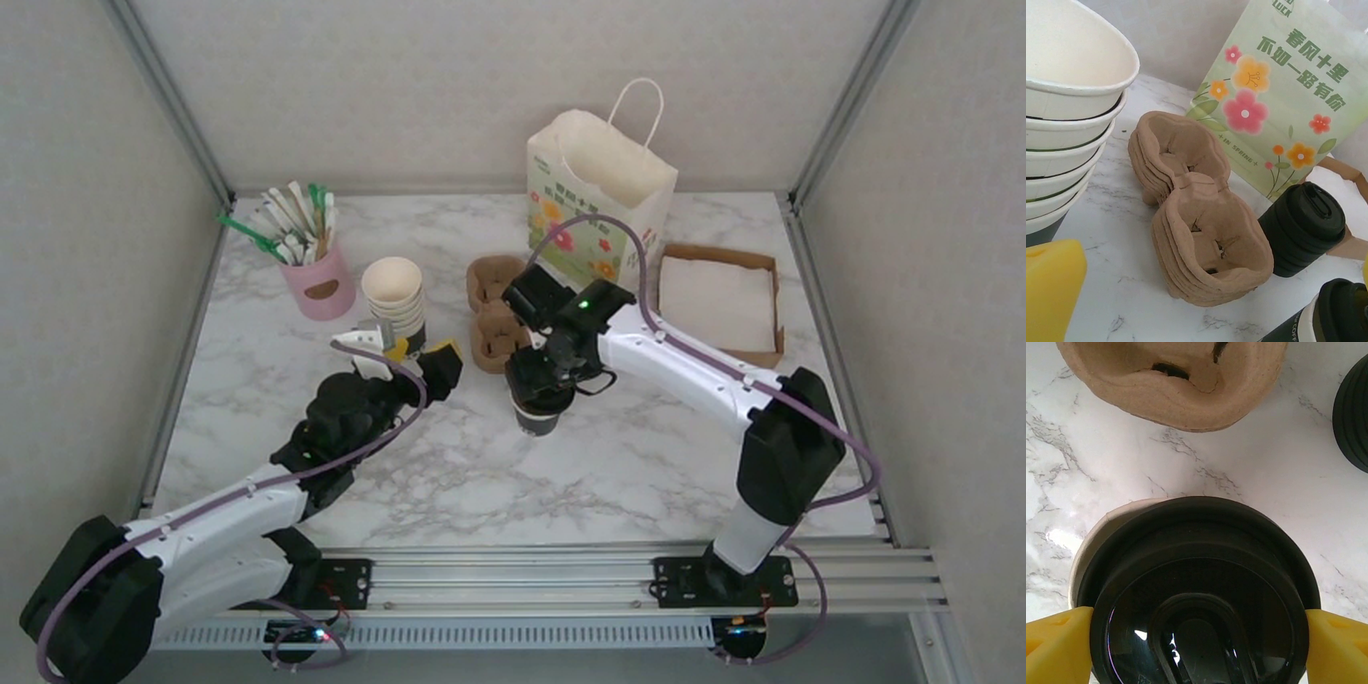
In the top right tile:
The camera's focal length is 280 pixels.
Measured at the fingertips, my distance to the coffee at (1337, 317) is 13.5 centimeters.
